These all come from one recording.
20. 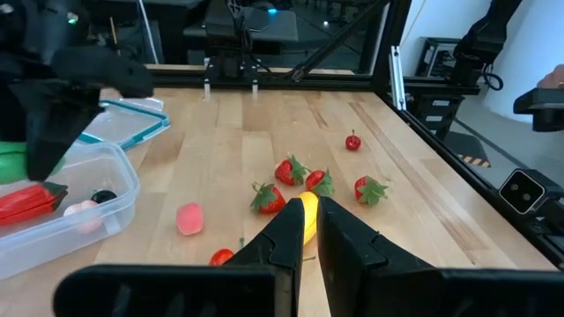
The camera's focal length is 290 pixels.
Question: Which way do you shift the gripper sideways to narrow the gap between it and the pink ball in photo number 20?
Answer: left

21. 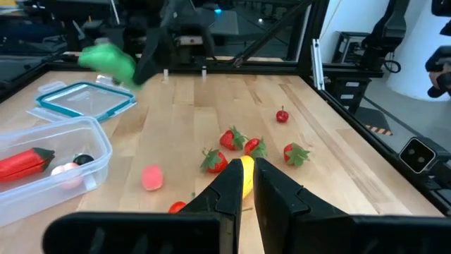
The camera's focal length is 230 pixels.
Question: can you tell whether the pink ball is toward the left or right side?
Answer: left

